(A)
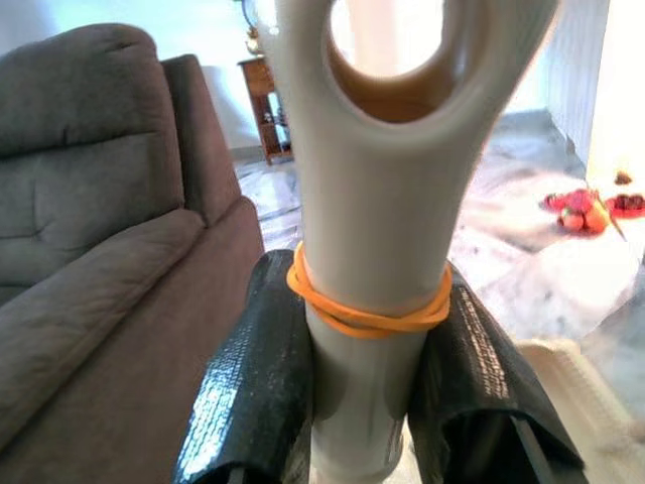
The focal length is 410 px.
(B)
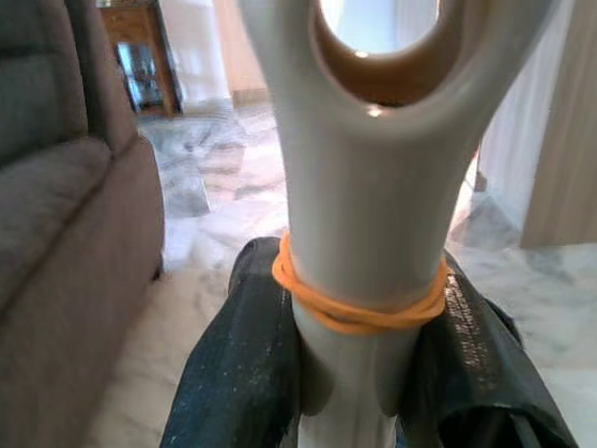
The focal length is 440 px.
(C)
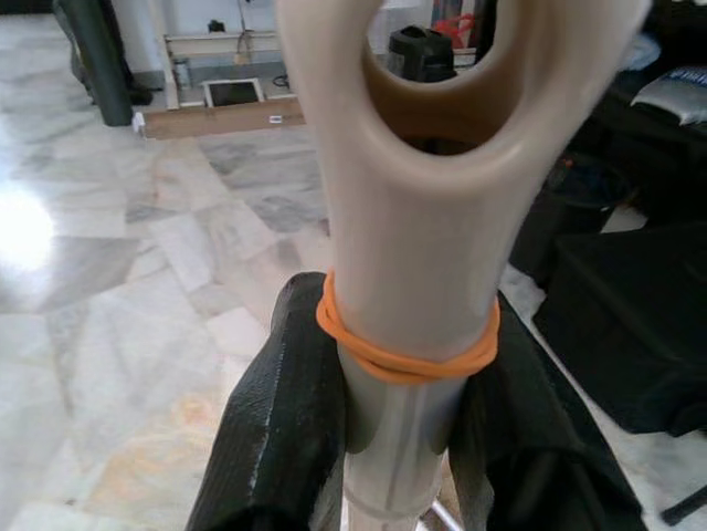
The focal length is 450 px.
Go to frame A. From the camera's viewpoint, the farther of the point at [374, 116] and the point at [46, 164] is the point at [46, 164].
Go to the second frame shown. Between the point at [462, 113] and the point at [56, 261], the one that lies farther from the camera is the point at [56, 261].
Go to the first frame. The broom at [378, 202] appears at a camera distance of 70 mm.
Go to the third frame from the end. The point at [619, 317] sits 1080 mm from the camera.
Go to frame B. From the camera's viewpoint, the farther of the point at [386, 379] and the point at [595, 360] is the point at [595, 360].
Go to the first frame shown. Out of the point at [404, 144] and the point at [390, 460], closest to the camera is the point at [404, 144].
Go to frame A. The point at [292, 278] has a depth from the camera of 64 mm.
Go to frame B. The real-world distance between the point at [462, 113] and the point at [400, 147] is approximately 13 mm.
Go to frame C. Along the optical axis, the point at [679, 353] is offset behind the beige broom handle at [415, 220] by 714 mm.
